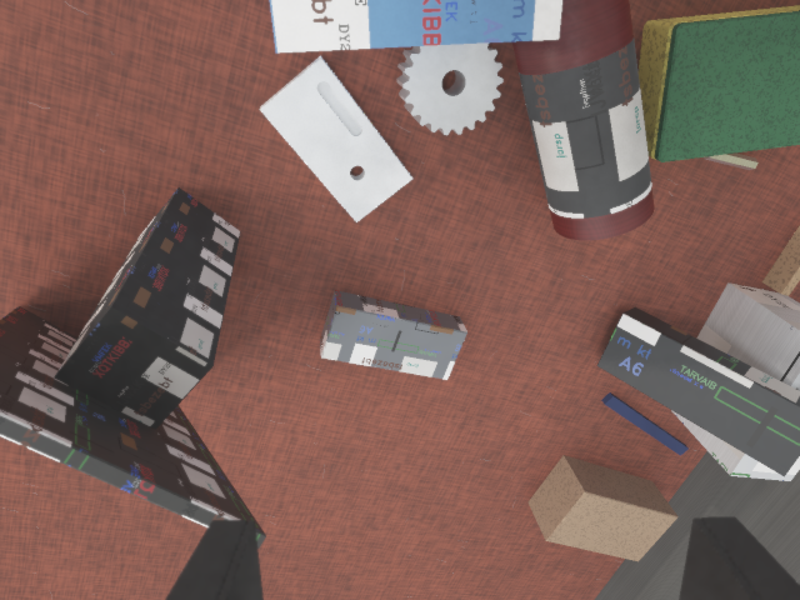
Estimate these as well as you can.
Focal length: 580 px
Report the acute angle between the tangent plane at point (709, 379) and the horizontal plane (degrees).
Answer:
53°
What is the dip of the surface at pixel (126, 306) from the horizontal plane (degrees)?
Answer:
89°
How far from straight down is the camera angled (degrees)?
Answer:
30°
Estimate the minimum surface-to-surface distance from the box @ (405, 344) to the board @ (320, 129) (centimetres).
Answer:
5.2 cm
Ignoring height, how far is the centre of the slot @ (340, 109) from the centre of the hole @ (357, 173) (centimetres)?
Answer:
3.7 cm
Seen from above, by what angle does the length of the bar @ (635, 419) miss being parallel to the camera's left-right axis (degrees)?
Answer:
39°
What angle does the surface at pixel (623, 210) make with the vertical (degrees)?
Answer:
89°
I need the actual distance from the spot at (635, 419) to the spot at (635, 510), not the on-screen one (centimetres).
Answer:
7.5 cm
